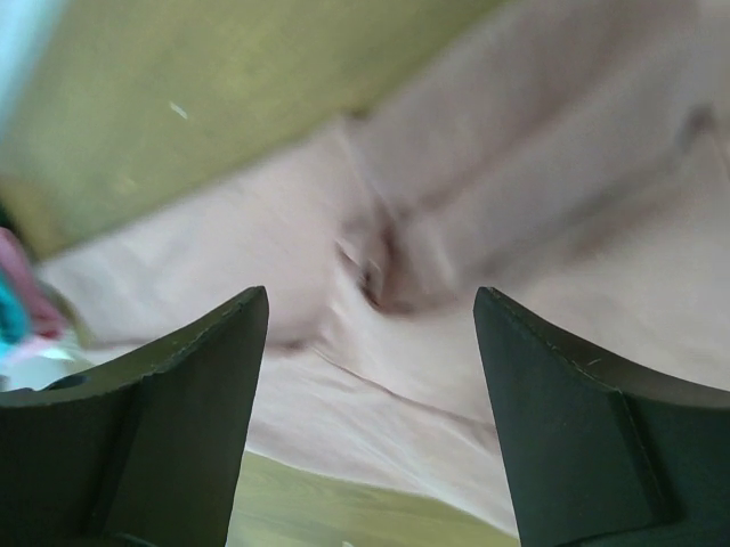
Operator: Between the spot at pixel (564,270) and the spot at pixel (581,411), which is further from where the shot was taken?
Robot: the spot at pixel (564,270)
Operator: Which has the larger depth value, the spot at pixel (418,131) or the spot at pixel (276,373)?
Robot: the spot at pixel (276,373)
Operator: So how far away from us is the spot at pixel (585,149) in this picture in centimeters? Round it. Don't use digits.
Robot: seventeen centimetres
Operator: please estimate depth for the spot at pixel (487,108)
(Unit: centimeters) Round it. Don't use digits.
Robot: nineteen centimetres
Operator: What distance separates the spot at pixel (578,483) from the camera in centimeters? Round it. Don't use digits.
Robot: eight centimetres
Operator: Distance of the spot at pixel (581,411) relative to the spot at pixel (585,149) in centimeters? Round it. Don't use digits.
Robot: twelve centimetres
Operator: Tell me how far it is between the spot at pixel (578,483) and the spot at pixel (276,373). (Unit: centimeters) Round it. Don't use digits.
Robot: twenty-nine centimetres
